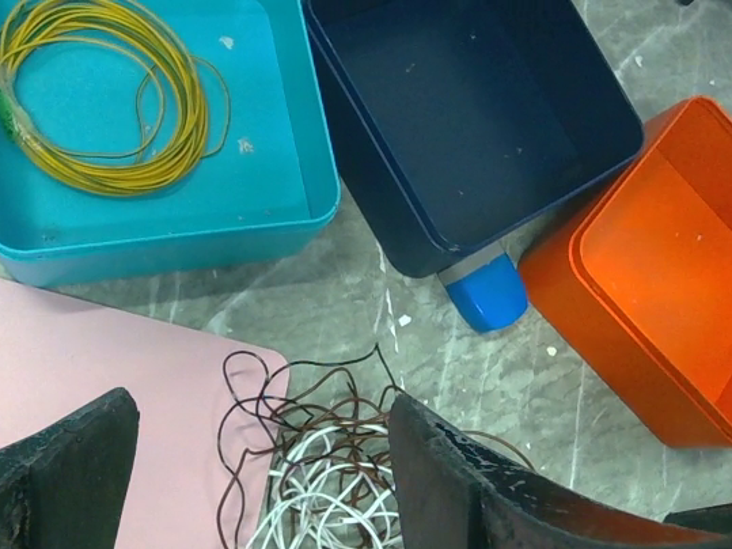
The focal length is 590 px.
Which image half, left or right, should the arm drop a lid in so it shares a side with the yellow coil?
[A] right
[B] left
B
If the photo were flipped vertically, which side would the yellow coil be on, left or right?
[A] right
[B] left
B
